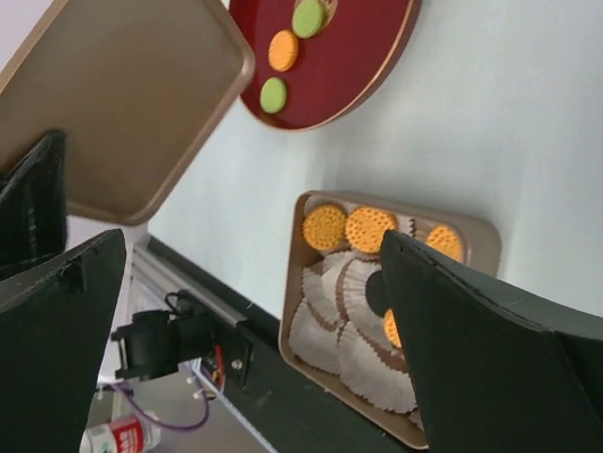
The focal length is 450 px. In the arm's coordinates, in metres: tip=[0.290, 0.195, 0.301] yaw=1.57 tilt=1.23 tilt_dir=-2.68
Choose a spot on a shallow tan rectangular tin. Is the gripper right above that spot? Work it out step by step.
Shallow tan rectangular tin: pixel (480, 237)
Going straight down, the gripper lands at: (561, 231)
Error right in the picture ≈ -0.044 m
Error up in the picture ≈ -0.004 m
Picture right, in the arm's axes = (cos(yaw), sin(yaw)) = (cos(1.57), sin(1.57)) = (0.001, 1.000)
Picture up, in the arm's axes = (-sin(yaw), cos(yaw)) = (-1.000, 0.001)
Move = error right × picture right + error up × picture up = -0.044 × (0.001, 1.000) + (-0.004) × (-1.000, 0.001) = (0.004, -0.044) m
Target = tip + move = (0.290, 0.195) + (0.004, -0.044) = (0.294, 0.151) m
Distance to move = √(0.004² + (-0.044)²) = 0.044 m
Lined up (within 0.02 m)? 0.044 ≥ 0.02, so no
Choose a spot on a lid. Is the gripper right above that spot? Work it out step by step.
Lid: pixel (133, 65)
Going straight down, the gripper lands at: (561, 231)
Error right in the picture ≈ -0.155 m
Error up in the picture ≈ 0.112 m
Picture right, in the arm's axes = (cos(yaw), sin(yaw)) = (cos(1.57), sin(1.57)) = (0.001, 1.000)
Picture up, in the arm's axes = (-sin(yaw), cos(yaw)) = (-1.000, 0.001)
Move = error right × picture right + error up × picture up = -0.155 × (0.001, 1.000) + 0.112 × (-1.000, 0.001) = (-0.112, -0.155) m
Target = tip + move = (0.290, 0.195) + (-0.112, -0.155) = (0.178, 0.040) m
Distance to move = √((-0.112)² + (-0.155)²) = 0.191 m
Lined up (within 0.02 m)? 0.191 ≥ 0.02, so no
